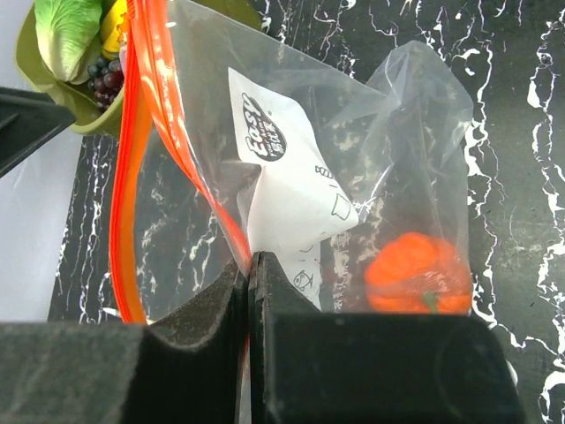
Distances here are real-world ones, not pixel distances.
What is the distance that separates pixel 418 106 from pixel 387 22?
118mm

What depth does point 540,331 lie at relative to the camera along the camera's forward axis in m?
0.31

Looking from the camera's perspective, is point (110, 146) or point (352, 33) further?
point (110, 146)

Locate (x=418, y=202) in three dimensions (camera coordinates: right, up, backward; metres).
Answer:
(0.135, 0.009, -0.387)

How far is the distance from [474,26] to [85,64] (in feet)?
1.89

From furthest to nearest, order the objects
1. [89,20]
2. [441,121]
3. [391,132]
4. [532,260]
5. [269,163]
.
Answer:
[89,20], [391,132], [441,121], [532,260], [269,163]

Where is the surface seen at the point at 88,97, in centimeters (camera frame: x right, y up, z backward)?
(-33.3, 19.6, -64.6)

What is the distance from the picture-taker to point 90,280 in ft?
2.11

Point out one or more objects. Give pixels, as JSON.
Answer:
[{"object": "bag", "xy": [322, 132]}]

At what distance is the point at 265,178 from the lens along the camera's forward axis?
0.517 ft

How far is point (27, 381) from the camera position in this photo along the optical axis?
0.098 ft

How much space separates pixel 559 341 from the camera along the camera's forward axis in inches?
11.91

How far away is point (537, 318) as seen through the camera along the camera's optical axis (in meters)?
0.31

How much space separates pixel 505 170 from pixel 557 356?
159 millimetres

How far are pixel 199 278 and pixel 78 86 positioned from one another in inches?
16.12

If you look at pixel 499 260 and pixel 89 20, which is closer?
pixel 499 260

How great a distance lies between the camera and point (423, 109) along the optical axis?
0.40m

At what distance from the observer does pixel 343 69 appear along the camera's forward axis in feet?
1.52
